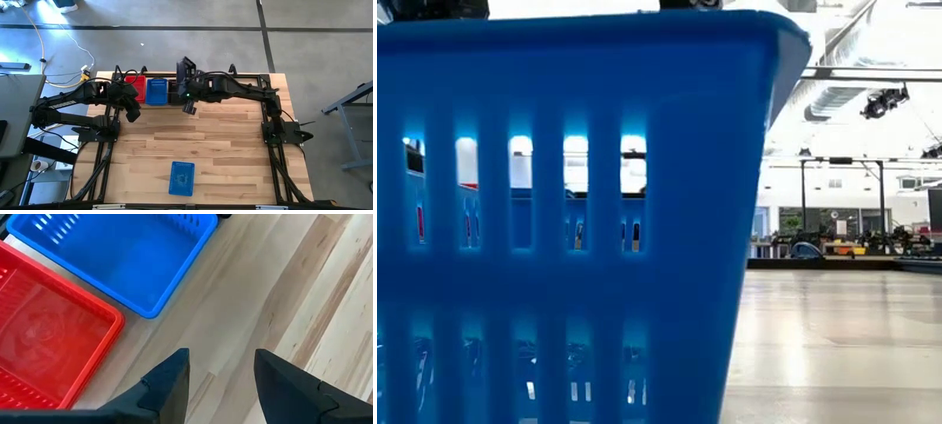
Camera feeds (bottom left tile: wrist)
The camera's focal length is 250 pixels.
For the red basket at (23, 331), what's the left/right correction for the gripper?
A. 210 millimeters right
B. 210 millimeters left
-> B
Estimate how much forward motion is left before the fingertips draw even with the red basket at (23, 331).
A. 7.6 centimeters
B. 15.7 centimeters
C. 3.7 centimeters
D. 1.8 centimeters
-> B
